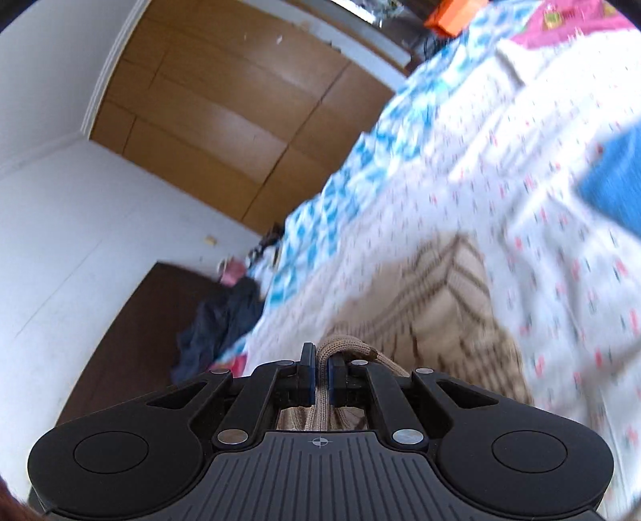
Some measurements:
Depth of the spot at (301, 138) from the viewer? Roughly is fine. That's 2.15 m.
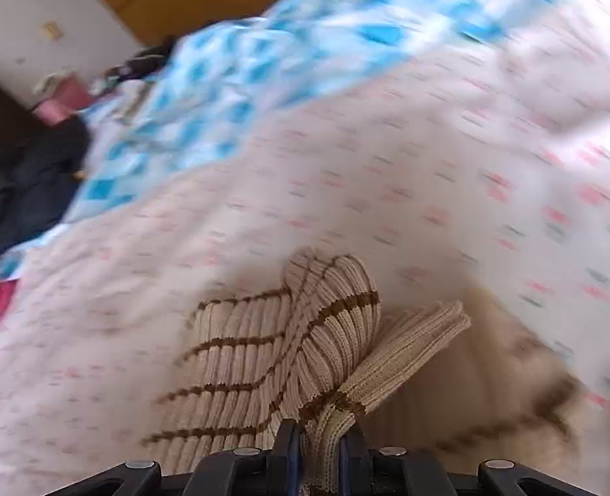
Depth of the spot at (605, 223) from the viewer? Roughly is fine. That's 0.21 m.
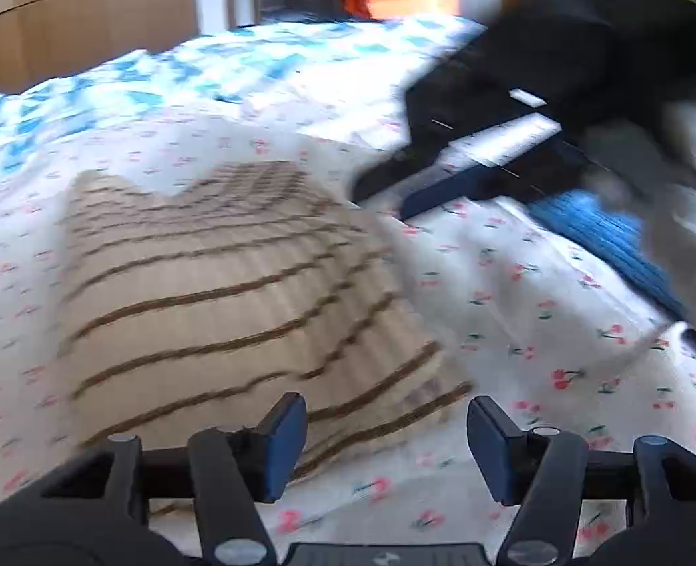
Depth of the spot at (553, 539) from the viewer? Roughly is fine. That's 0.06 m.
